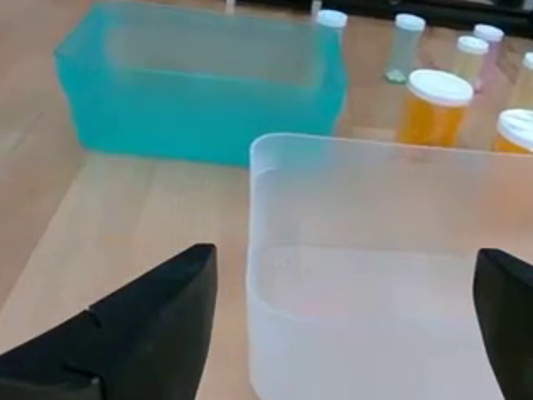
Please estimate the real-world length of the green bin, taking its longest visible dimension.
18.5 centimetres
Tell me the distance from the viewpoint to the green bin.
34.4 centimetres
